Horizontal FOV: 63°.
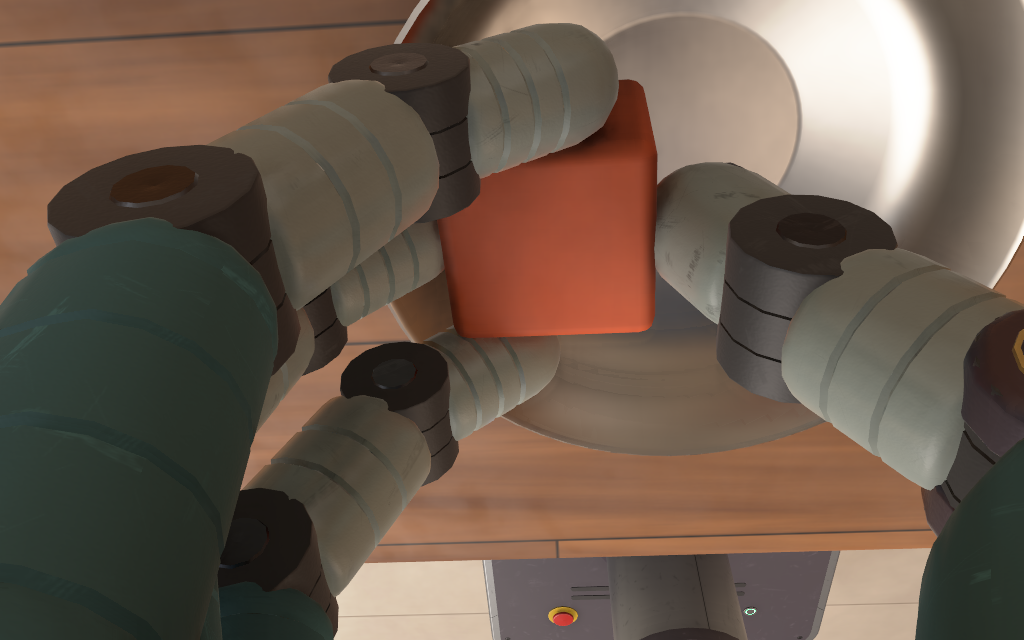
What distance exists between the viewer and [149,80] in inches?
10.24

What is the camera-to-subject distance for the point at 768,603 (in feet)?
4.317

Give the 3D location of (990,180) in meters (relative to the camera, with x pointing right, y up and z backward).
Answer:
(0.131, 0.038, -0.230)

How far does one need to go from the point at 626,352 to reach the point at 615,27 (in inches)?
4.32

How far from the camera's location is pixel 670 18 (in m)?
0.240

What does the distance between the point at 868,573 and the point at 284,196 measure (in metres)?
1.846

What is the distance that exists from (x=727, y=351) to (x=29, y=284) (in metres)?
0.127

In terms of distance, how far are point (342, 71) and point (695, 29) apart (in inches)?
5.11

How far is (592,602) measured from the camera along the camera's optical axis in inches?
52.00

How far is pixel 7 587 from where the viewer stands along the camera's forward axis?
6.3 cm

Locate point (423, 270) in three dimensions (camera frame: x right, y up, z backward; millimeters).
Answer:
(-20, 11, -193)

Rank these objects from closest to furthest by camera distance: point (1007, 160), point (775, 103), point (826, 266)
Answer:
point (826, 266) → point (1007, 160) → point (775, 103)

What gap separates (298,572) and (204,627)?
4.2 cm

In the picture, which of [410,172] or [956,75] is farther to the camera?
[956,75]

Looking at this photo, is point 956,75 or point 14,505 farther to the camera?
point 956,75

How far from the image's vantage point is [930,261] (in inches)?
6.02

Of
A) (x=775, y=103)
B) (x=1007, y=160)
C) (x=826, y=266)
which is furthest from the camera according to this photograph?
(x=775, y=103)

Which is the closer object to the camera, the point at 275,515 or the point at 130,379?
the point at 130,379

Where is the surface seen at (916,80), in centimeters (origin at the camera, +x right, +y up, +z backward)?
(11.5, 6.8, -23.7)

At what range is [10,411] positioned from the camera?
7.6cm

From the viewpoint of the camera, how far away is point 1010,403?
119mm

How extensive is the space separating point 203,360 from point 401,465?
0.094 m

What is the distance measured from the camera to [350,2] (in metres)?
0.245
